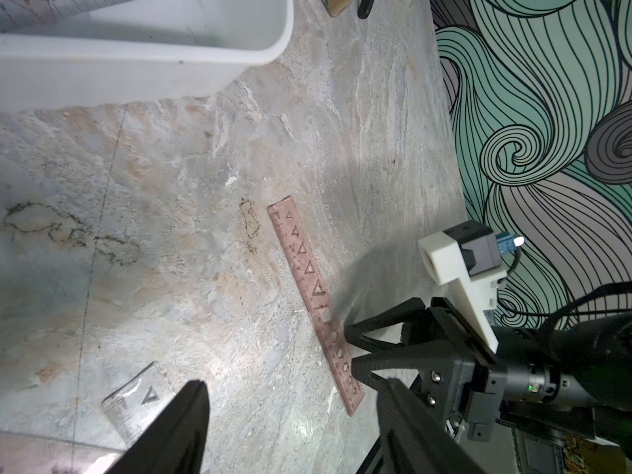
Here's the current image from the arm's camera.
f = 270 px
**depth from camera for the pinkish stencil ruler located at x=305, y=270
(a) 80.6 centimeters (b) 43.9 centimeters (c) 13.0 centimeters (d) 23.9 centimeters**
d

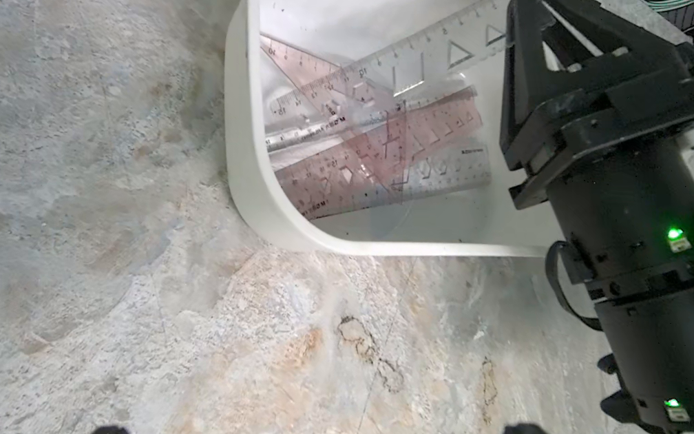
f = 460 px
**depth from camera for the spot at pixel x=86, y=304
(a) 91.6 centimeters (b) 19.7 centimeters (c) 32.9 centimeters (d) 54.8 centimeters**
b

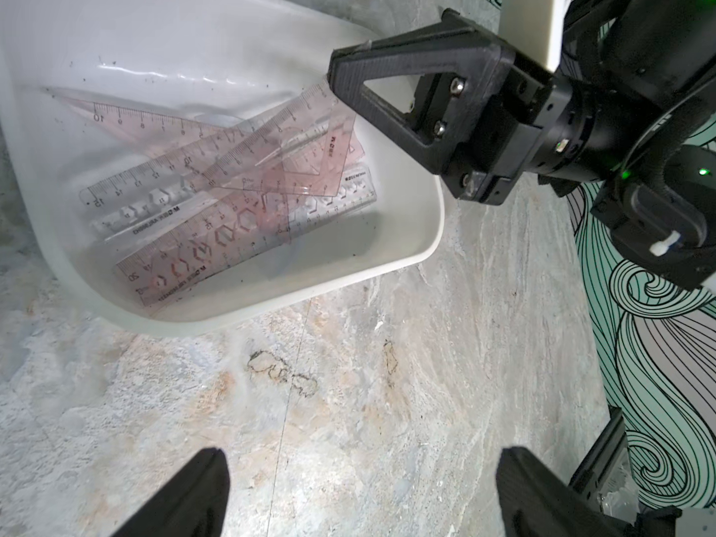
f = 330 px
**depth from camera for the spot at pixel x=385, y=376
(a) 29.2 centimeters (b) 14.0 centimeters (c) 6.7 centimeters**
a

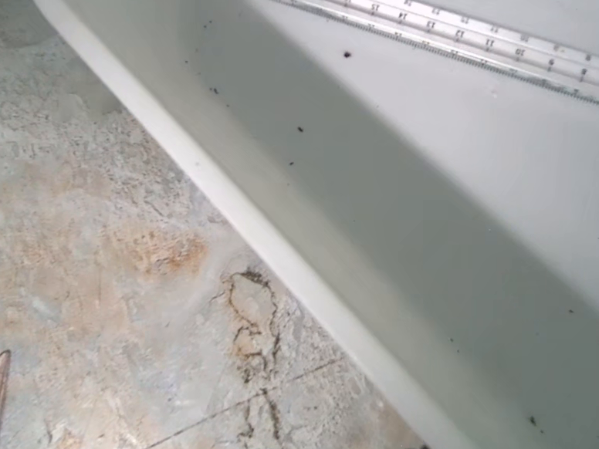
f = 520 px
**depth from camera for the spot at pixel x=27, y=200
(a) 18.5 centimeters (b) 8.6 centimeters (c) 4.0 centimeters**
a

